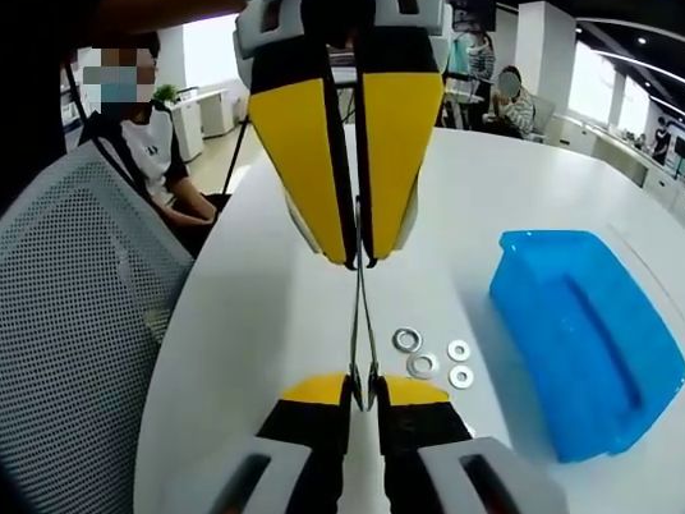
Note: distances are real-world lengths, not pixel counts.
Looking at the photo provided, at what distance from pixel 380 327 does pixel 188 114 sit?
341.3cm

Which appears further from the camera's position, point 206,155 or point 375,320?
point 206,155

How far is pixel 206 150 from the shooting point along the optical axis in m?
3.00

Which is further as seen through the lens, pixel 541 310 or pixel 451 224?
pixel 451 224

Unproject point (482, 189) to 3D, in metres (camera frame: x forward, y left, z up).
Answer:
(0.338, -0.197, 0.096)

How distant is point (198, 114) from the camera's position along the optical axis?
9.016 ft

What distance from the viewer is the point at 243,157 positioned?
2560 millimetres

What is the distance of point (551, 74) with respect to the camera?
91.75 inches

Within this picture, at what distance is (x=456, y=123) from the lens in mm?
1911

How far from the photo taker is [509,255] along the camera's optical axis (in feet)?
0.52

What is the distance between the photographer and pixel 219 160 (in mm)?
2587

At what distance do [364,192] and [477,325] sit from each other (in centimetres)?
15.8

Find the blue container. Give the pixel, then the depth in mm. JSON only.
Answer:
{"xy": [589, 338], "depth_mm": 142}

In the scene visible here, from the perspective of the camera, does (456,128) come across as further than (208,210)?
Yes

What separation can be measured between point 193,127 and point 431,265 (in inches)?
136.62

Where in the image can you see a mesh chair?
(59, 311)

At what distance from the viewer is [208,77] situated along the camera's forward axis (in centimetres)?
326.5

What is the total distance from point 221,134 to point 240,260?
160.75 inches

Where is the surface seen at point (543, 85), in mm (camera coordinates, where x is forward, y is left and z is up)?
(2473, -2833, 2510)
